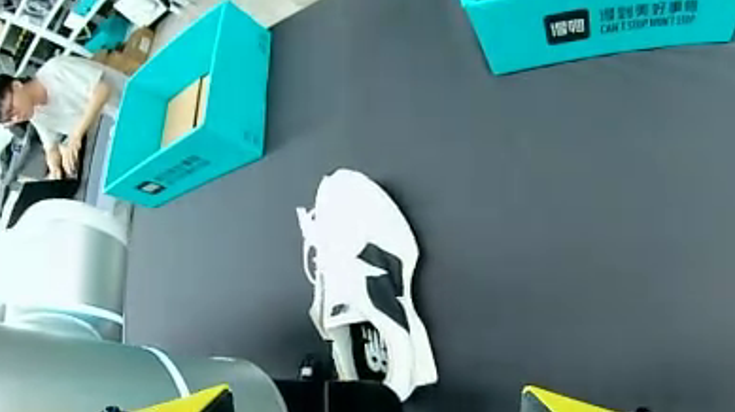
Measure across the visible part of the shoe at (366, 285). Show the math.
Actual size ~ 11.2 cm
Endpoints: (314, 293), (412, 279)
Size in pixels = sqrt((412 - 314)**2 + (293 - 279)**2) = 99 px
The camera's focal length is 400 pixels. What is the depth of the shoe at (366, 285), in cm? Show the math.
Depth = focal length * actual size / size in pixels = 400 * 11.2 / 99 = 45.3 cm
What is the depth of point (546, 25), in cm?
37.5
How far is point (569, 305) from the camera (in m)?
0.40
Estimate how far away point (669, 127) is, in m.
0.36
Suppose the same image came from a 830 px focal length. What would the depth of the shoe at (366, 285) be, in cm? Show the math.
Depth = focal length * actual size / size in pixels = 830 * 11.2 / 99 = 93.9 cm
